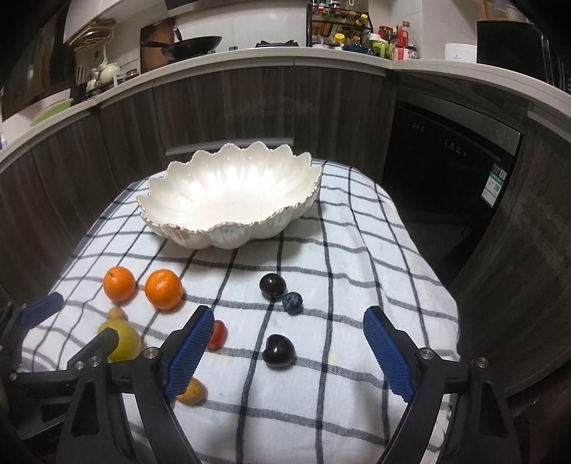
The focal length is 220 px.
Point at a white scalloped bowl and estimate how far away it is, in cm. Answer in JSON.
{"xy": [231, 197], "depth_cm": 37.3}
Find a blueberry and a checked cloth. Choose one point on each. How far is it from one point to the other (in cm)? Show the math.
Blueberry: at (292, 302), depth ≈ 20.9 cm
Checked cloth: at (349, 256), depth ≈ 26.8 cm
Difference in the image plane ≈ 8.3 cm
Depth difference = 26.8 − 20.9 = 5.9 cm
Straight-line distance = √(difference in the image plane² + depth difference²) = √(8.3² + 5.9²) = 10.2 cm
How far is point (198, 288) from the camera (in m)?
0.238
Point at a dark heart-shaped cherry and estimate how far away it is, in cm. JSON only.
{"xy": [278, 353], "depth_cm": 16.5}
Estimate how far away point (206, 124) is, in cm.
76.8
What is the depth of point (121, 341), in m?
0.141
